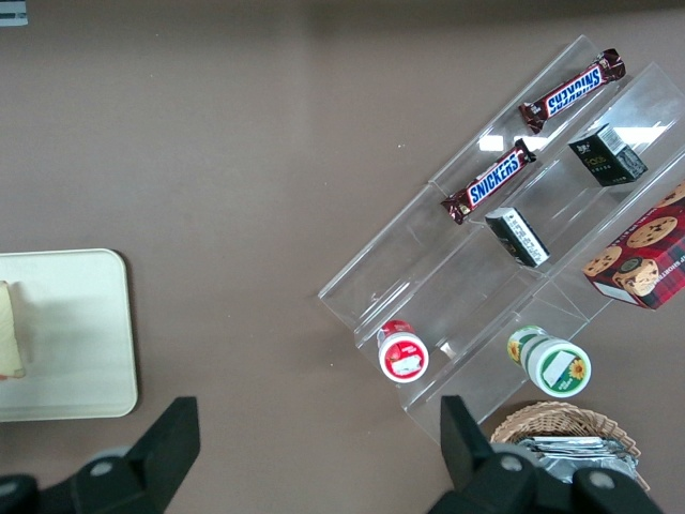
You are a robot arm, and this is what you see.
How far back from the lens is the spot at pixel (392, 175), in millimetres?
I'd estimate 600 millimetres.
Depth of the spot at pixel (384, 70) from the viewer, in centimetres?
The spot at pixel (384, 70) sits about 58.5 centimetres away.
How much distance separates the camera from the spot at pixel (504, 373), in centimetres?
It's 54.1 centimetres away.
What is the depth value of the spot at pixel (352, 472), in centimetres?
Depth: 63.8 centimetres.
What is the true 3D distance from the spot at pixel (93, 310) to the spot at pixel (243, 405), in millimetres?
255 millimetres or so.
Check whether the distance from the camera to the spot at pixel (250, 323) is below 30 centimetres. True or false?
false
